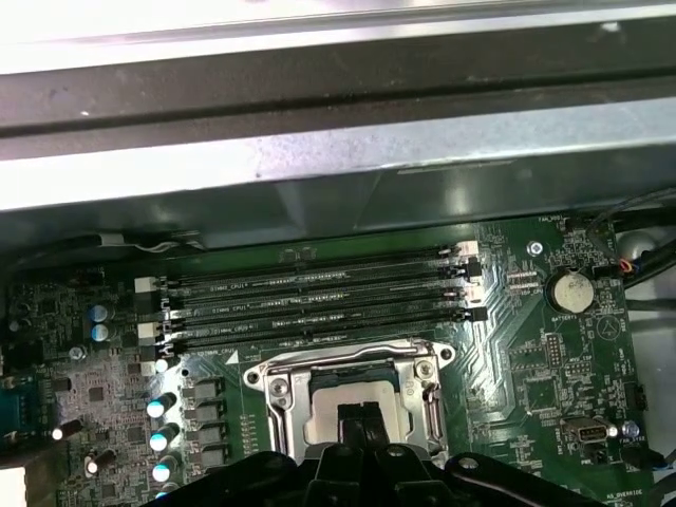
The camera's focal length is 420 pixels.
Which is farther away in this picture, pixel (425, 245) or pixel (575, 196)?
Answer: pixel (425, 245)
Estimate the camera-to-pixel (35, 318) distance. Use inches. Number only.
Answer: 8
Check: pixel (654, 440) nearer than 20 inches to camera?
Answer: yes
